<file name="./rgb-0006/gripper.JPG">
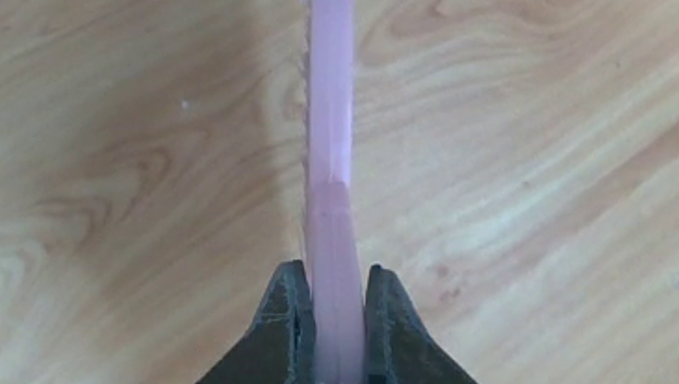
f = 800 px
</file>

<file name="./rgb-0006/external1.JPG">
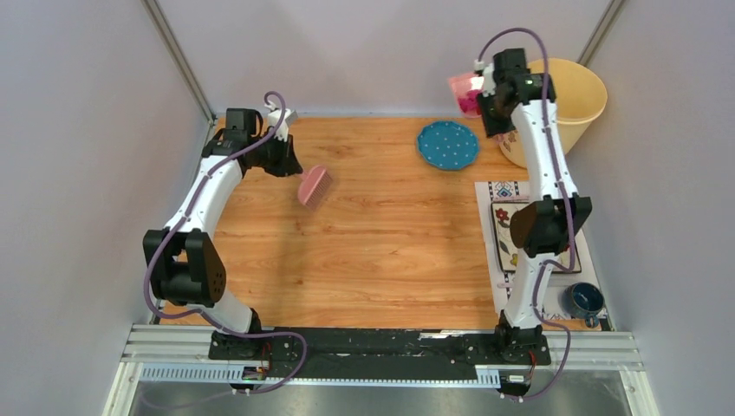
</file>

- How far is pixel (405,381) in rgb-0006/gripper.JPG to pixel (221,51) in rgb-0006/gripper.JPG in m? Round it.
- approximately 0.24 m
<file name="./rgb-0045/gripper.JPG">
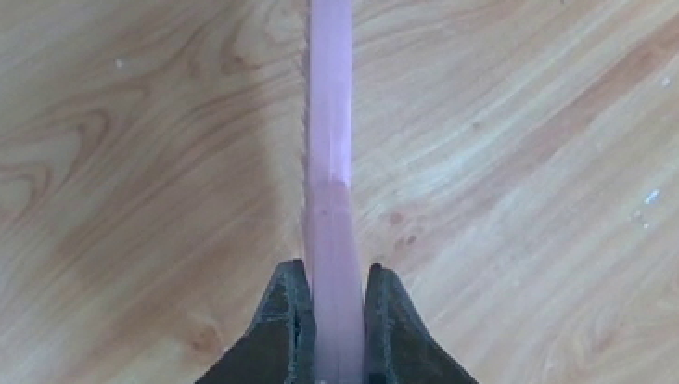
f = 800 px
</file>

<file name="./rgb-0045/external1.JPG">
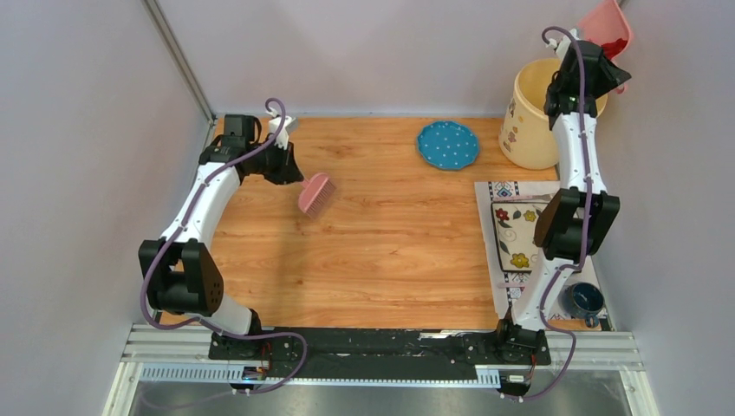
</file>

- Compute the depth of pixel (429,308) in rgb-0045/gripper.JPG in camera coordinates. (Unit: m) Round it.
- approximately 0.34 m
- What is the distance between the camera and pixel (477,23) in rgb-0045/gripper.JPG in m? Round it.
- approximately 0.34 m
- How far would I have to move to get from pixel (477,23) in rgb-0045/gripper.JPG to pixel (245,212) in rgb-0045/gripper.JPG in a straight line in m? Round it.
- approximately 0.13 m
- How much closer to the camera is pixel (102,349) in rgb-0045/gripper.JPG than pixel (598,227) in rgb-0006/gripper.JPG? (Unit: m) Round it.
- 0.05 m
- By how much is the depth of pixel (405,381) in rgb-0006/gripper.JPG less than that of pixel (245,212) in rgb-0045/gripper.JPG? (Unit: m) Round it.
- 0.23 m
